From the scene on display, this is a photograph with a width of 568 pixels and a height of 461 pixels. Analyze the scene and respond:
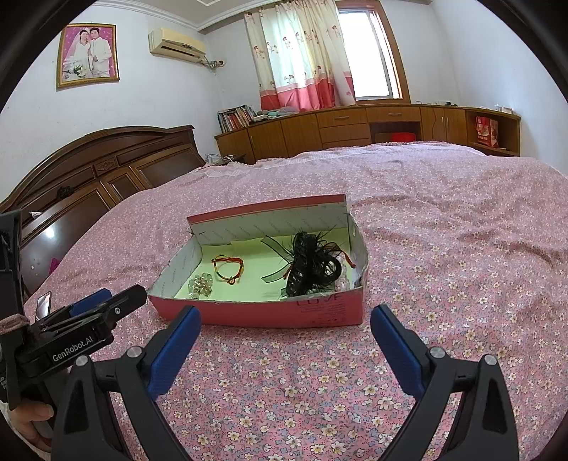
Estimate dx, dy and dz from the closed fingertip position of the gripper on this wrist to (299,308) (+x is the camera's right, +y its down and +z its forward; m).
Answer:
(0.013, 0.021, 0.070)

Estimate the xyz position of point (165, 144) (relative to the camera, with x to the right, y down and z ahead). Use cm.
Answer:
(-93.9, -80.4, 139.5)

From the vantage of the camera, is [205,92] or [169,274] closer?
[169,274]

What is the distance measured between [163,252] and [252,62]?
2.659 metres

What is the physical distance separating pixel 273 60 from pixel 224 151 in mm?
1269

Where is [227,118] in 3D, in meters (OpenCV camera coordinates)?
(-0.687, -1.521, 2.207)

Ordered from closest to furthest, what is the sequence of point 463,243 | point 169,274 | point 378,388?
point 378,388 → point 463,243 → point 169,274

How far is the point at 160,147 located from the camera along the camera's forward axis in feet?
4.436

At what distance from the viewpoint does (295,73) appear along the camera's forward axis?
1.872 meters

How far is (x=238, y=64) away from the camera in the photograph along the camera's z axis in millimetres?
1932

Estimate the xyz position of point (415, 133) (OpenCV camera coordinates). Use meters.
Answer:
(1.390, -1.200, 1.779)

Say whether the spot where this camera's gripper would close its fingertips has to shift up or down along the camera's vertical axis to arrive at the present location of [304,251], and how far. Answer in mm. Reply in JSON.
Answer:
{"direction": "up", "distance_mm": 32}

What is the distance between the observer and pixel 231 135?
2.130 metres

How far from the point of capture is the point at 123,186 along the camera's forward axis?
0.971 m

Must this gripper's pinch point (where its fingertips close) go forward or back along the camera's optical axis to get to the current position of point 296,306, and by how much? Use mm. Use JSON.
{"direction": "forward", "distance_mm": 68}

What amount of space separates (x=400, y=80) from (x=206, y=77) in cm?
228.9

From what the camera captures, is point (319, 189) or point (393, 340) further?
point (319, 189)

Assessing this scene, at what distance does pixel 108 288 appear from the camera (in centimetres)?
36.8

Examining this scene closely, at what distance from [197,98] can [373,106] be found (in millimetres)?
1825

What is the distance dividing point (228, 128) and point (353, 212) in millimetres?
2438

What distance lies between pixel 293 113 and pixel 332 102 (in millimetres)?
448

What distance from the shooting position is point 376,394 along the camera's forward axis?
0.448ft

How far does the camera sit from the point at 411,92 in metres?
1.749

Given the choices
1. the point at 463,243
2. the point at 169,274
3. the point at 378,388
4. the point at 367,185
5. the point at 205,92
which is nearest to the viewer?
the point at 378,388

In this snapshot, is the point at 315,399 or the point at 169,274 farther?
the point at 169,274

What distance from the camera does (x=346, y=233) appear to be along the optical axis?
12.67 inches

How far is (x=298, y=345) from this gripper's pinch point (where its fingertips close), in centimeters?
9.6
